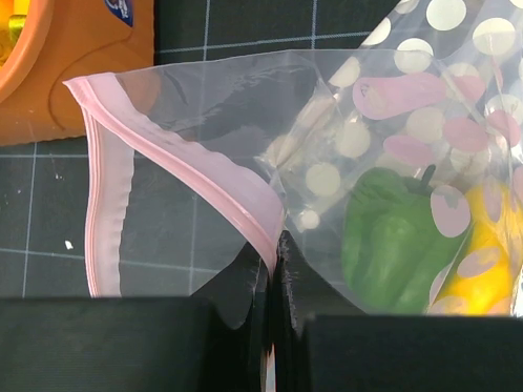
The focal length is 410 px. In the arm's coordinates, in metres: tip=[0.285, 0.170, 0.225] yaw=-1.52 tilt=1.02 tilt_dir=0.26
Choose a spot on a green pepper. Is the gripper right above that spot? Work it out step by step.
Green pepper: at (395, 248)
Where the gripper would land: (356, 238)
Offset right in the picture ≈ 0.036 m
Offset up in the picture ≈ -0.006 m
Picture right, in the arm's axes = (cos(yaw), sin(yaw)) = (cos(-1.52), sin(-1.52)) = (0.051, -0.999)
Picture up, in the arm's axes = (-sin(yaw), cos(yaw)) = (0.999, 0.051)
Move = offset right · picture right + offset up · picture up = 0.036 · (0.051, -0.999) + (-0.006) · (0.999, 0.051) = (-0.004, -0.036) m
New position = tip + move = (0.285, 0.170) + (-0.004, -0.036) = (0.281, 0.134) m
Distance to move = √((-0.004)² + (-0.036)²) = 0.036 m
Lined up (within 0.02 m)? 0.036 ≥ 0.02, so no
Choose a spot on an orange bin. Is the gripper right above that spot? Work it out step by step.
Orange bin: at (72, 36)
Where the gripper would land: (356, 238)
Offset right in the picture ≈ -0.171 m
Offset up in the picture ≈ 0.138 m
Picture right, in the arm's axes = (cos(yaw), sin(yaw)) = (cos(-1.52), sin(-1.52)) = (0.051, -0.999)
Picture up, in the arm's axes = (-sin(yaw), cos(yaw)) = (0.999, 0.051)
Move = offset right · picture right + offset up · picture up = -0.171 · (0.051, -0.999) + 0.138 · (0.999, 0.051) = (0.129, 0.178) m
New position = tip + move = (0.285, 0.170) + (0.129, 0.178) = (0.414, 0.348) m
Distance to move = √(0.129² + 0.178²) = 0.220 m
Lined up (within 0.02 m)? 0.220 ≥ 0.02, so no
